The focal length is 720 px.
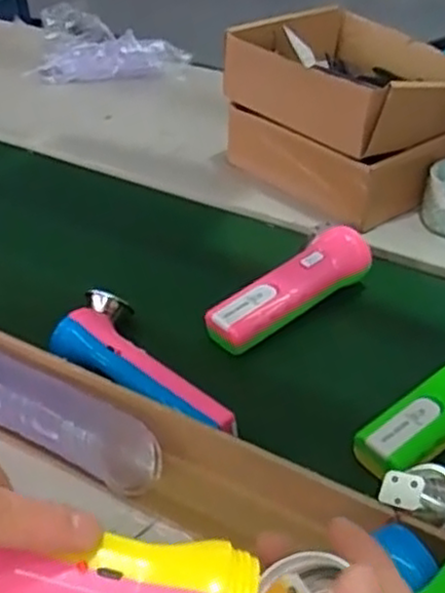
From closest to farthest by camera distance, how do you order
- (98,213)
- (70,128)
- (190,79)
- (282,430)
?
(282,430) → (98,213) → (70,128) → (190,79)

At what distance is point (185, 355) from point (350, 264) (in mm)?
167

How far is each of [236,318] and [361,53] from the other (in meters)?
0.447

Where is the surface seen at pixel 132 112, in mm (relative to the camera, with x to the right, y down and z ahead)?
(-122, -249, 995)

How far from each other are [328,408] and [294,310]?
0.107m

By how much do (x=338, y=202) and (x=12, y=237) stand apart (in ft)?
1.134

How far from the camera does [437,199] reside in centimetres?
71.2

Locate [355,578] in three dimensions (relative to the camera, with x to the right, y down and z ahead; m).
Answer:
(0.042, 0.090, 0.228)

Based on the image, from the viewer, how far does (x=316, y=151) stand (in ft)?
2.401

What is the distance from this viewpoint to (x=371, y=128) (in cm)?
67.4

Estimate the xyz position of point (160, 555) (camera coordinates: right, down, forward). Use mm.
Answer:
(-21, 87, 239)

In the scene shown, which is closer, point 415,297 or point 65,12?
point 415,297

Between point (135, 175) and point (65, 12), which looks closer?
point (135, 175)

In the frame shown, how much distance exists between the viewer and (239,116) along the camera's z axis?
81.0cm

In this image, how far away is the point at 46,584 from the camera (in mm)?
225

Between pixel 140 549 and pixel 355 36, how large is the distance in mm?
766

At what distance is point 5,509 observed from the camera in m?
0.215

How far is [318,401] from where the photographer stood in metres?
0.540

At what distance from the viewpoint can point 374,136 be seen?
0.680 meters

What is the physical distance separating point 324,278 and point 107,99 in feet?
1.769

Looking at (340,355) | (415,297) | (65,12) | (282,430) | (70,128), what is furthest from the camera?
(65,12)

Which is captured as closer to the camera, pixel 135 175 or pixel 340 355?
pixel 340 355

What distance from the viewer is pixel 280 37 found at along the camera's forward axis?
2.739ft
